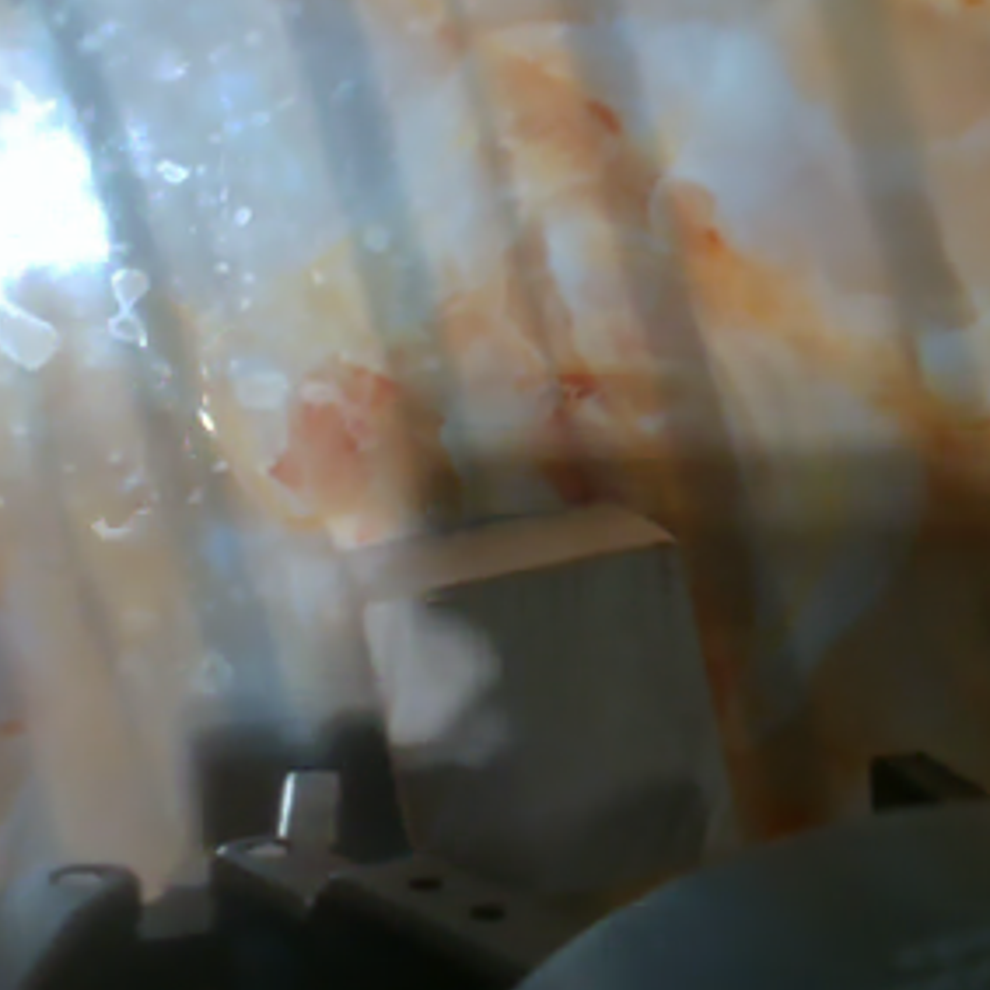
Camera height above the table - 27.9 cm
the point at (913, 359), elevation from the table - 0.0 cm
